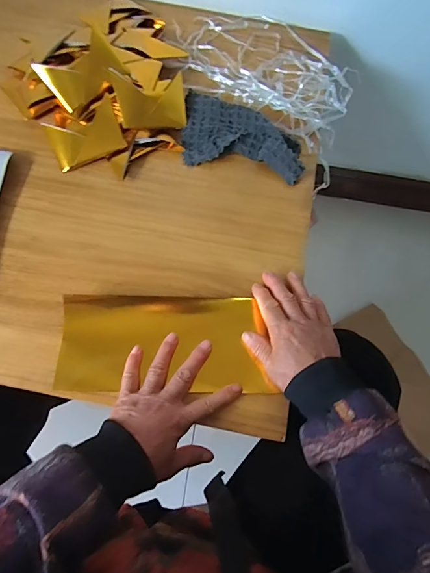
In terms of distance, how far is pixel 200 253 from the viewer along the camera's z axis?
456mm

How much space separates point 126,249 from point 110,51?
0.278 m

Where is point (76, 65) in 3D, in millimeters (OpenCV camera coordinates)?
(-186, -297, 493)

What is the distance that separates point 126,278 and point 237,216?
16.2 cm

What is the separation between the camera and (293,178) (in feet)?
1.638

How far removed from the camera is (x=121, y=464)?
311 mm

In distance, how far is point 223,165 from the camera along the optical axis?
0.513 metres

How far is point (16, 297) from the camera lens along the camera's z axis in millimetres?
432

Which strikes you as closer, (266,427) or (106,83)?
(266,427)

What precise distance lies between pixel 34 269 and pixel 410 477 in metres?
0.441

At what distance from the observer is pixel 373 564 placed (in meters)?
0.274

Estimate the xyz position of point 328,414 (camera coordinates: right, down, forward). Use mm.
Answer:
(101, 113, 325)

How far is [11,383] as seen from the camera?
395mm

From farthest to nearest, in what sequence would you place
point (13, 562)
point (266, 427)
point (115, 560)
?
point (266, 427)
point (115, 560)
point (13, 562)

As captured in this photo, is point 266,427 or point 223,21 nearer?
point 266,427

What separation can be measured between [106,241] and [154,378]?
182 millimetres

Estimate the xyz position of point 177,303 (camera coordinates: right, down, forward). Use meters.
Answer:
(-0.045, 0.021, 0.443)

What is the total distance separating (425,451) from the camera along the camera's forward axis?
80.2 centimetres

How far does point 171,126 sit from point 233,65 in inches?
6.37

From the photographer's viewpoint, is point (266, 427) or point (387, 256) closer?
point (266, 427)

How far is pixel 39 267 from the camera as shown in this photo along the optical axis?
1.471 ft

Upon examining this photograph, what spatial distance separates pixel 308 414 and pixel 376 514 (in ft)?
0.295

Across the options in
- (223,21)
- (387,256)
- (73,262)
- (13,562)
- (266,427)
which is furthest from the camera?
(387,256)
